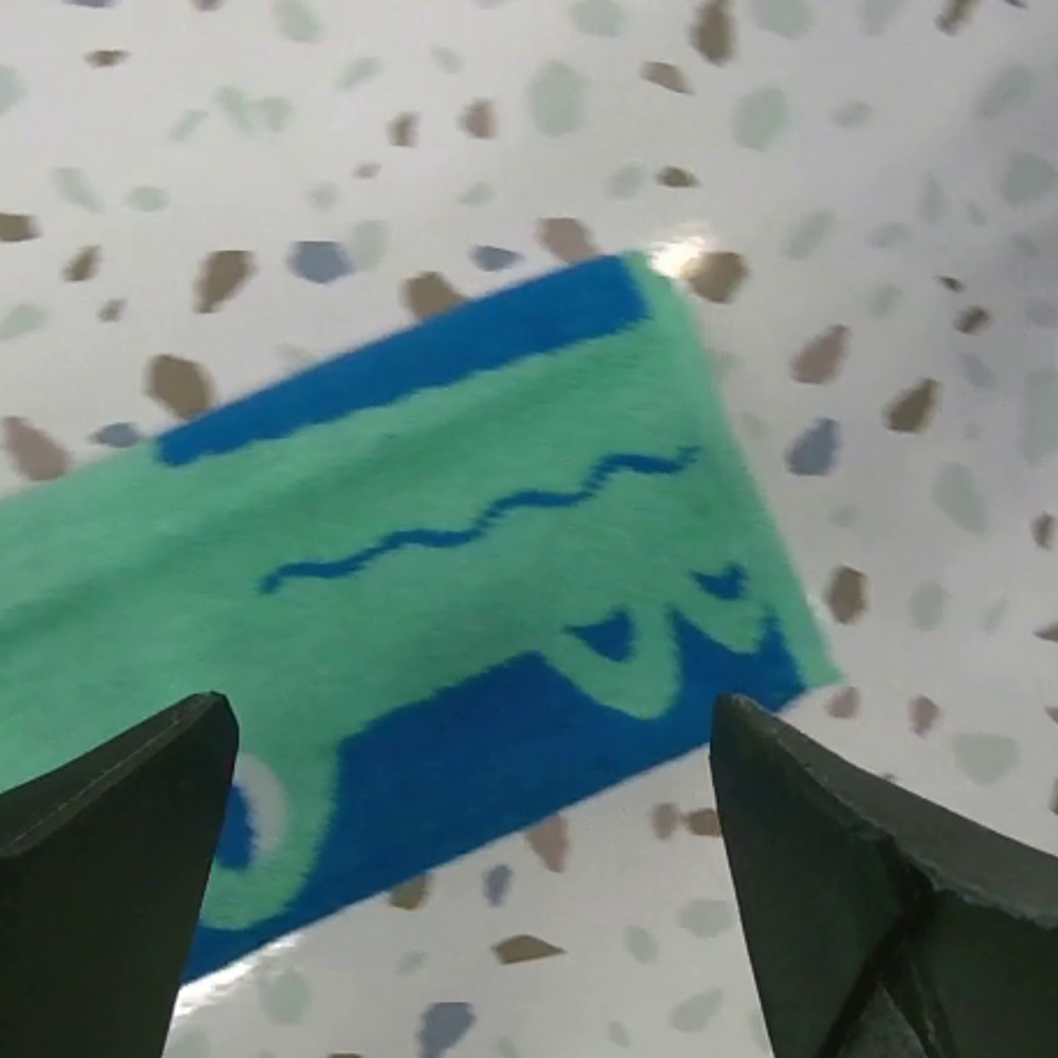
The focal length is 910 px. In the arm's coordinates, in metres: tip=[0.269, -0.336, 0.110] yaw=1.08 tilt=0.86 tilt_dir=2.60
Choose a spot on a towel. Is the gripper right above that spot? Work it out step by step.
Towel: at (469, 562)
Where the gripper would land: (461, 663)
Error right in the picture ~ 0.003 m
Error up in the picture ~ 0.026 m
Picture right, in the arm's axes = (cos(yaw), sin(yaw)) = (cos(1.08), sin(1.08)) = (0.471, 0.882)
Picture up, in the arm's axes = (-sin(yaw), cos(yaw)) = (-0.882, 0.471)
Move = error right * picture right + error up * picture up = 0.003 * (0.471, 0.882) + 0.026 * (-0.882, 0.471) = (-0.022, 0.015) m
New position = tip + move = (0.269, -0.336) + (-0.022, 0.015) = (0.247, -0.321) m
Distance to move = sqrt((-0.022)**2 + 0.015**2) = 0.027 m
Lined up (within 0.02 m)? 0.027 >= 0.02, so no
